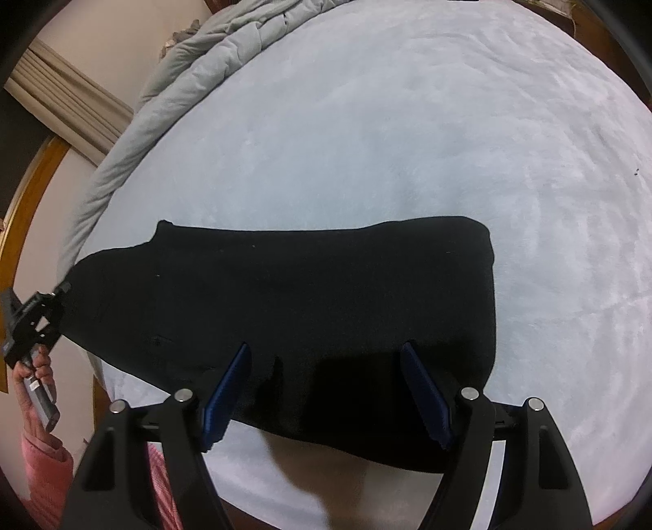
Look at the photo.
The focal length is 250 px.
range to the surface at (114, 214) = 19.2 in.
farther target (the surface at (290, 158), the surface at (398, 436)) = The surface at (290, 158).
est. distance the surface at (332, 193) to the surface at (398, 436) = 7.5 in.
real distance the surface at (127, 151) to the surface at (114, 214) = 8.0 in.
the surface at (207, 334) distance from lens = 7.0 in.
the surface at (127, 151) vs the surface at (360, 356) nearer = The surface at (360, 356).
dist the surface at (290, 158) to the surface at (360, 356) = 8.7 in.
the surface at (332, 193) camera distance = 8.2 in.
